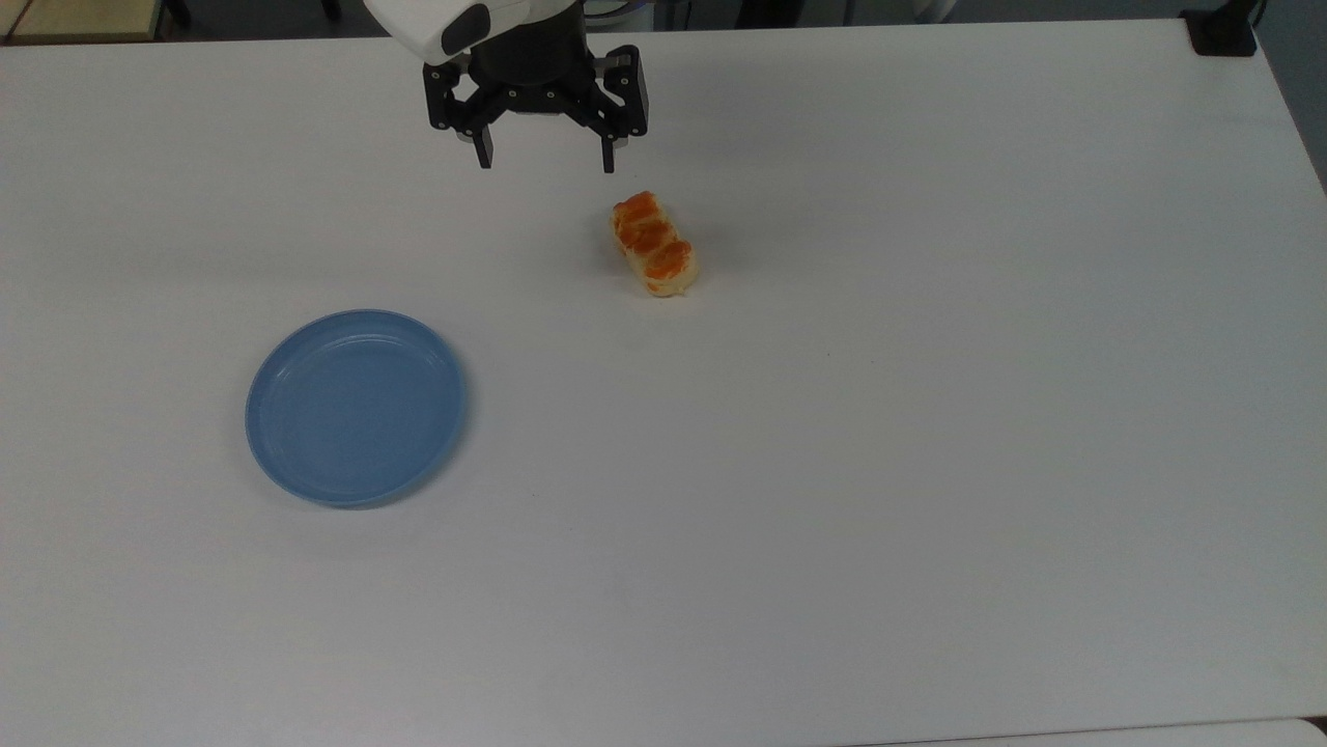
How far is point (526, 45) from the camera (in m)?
0.547
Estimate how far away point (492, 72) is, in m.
0.572
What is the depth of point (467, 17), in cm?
49.6
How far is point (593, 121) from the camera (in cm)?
63.3
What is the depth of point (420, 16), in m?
0.490
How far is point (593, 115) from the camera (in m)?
0.633
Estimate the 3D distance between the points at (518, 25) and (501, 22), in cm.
2.8
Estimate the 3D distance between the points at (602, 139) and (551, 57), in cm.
10.0
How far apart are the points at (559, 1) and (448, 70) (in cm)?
12.2
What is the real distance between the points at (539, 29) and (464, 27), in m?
0.054
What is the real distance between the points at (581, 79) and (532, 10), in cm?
9.0
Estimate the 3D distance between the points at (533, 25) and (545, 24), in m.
0.007
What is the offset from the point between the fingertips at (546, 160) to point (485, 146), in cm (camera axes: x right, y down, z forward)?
-4.2, -0.5, -2.0
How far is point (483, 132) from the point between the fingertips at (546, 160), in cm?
5.2
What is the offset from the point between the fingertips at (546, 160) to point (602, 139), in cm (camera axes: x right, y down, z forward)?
4.5, -0.5, -4.2
